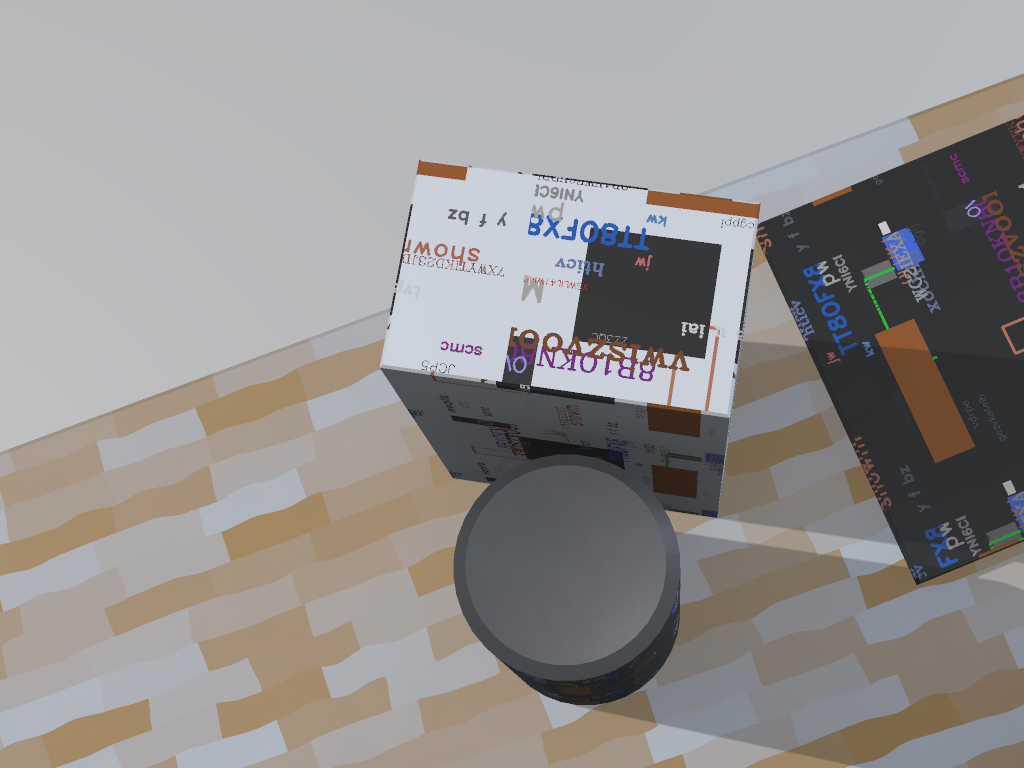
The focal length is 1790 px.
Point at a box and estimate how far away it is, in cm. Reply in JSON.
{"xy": [572, 325], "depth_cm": 48.6}
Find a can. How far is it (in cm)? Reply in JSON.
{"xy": [571, 578], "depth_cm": 51.4}
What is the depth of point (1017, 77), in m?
0.67
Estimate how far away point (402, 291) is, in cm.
49.3
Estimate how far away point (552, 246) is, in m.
0.49
